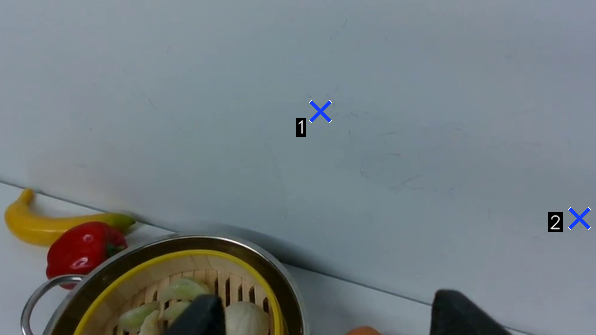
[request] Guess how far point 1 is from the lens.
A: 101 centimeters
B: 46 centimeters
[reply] B
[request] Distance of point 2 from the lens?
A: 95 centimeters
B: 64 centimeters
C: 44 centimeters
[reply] C
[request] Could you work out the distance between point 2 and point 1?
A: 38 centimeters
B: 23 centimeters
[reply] B
